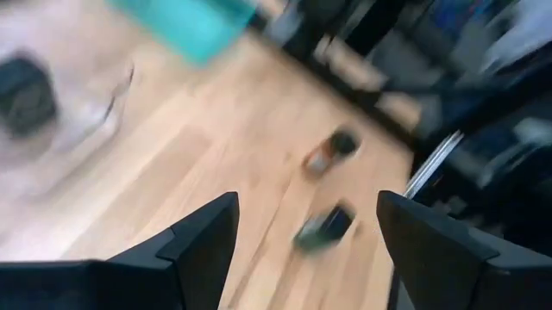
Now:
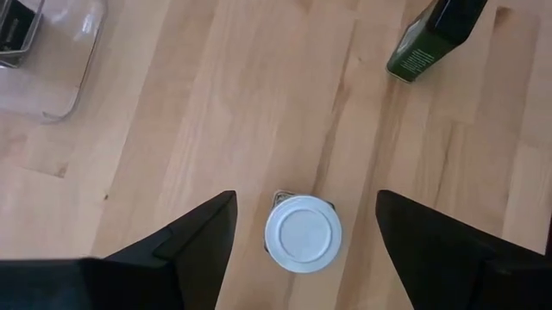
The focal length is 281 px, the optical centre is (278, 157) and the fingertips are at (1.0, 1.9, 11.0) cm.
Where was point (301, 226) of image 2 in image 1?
out of view
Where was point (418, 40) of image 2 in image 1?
[316, 231]
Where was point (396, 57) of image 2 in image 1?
[301, 235]
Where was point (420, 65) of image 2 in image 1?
[314, 243]
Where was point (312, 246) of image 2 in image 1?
out of view
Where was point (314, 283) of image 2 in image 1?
out of view
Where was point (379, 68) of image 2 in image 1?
[286, 241]
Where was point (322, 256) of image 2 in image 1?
out of view
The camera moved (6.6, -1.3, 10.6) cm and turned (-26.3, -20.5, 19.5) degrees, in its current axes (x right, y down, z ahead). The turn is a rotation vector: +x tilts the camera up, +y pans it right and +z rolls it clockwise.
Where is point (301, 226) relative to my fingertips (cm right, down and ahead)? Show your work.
In image 1: out of view, so can't triangulate
Estimated depth ≈ 16.0 cm
Right of the camera = (x - centre x) · depth / focal length = (301 - 278) · 16.0 / 281 = 1.3 cm
Down from the camera = (y - centre y) · depth / focal length = (226 - 157) · 16.0 / 281 = 3.9 cm
Offset = (right, down, depth) - fingertips = (1.3, 3.9, 16.0) - (1.0, 1.9, 11.0) = (0.3, 2.0, 5.0) cm
Would closing now pinch that exact spot? no
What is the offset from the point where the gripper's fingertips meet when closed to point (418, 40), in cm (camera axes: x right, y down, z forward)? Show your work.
In image 1: (316, 231)
Lens distortion: small, but the shift is too small to rely on once the turn is undone
Estimated depth ≈ 22.2 cm
Right of the camera ≈ 11.2 cm
Down from the camera ≈ -9.4 cm
Offset = (right, down, depth) - fingertips = (11.2, -9.4, 22.2) - (1.0, 1.9, 11.0) = (10.2, -11.3, 11.2) cm
Would closing now pinch that exact spot? no
